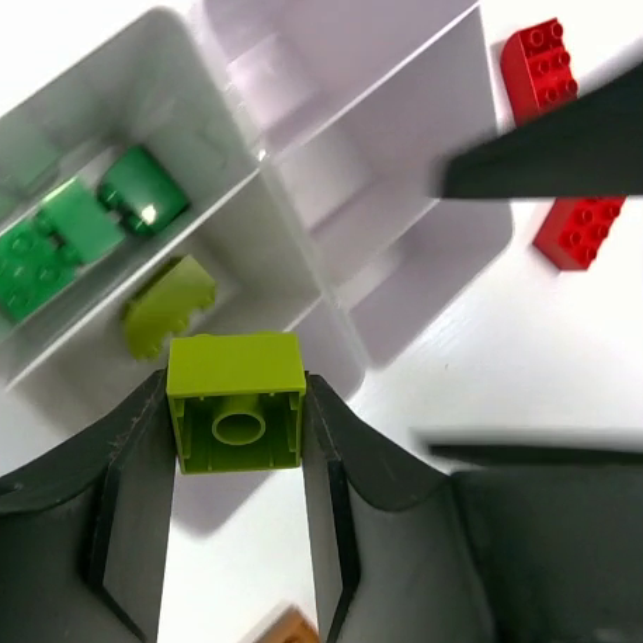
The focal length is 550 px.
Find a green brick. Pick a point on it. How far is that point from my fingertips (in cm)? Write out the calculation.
Where the fingertips would meet: at (240, 383), depth: about 14.9 cm
Green brick: at (236, 388), depth: about 12.4 cm
Forward = object depth - fingertip depth = 12.4 - 14.9 = -2.5 cm
Right of the fingertips: about 0.0 cm
Down from the fingertips: about -0.2 cm
Total distance = sqrt(forward^2 + right^2 + down^2) = sqrt((-2.5)^2 + 0.0^2 + (-0.2)^2) = 2.5 cm
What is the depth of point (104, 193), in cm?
22.3
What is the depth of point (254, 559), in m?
0.291
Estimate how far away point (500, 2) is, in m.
0.320
